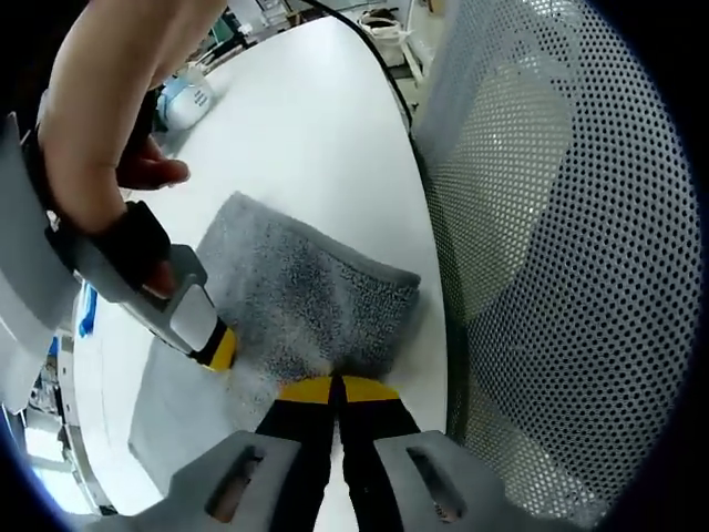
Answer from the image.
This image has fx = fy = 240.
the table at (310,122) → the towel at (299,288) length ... 20 cm
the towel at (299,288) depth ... 14 cm
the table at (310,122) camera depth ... 22 cm
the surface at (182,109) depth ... 34 cm
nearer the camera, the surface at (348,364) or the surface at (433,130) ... The surface at (348,364)
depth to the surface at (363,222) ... 16 cm
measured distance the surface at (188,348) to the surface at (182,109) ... 58 cm
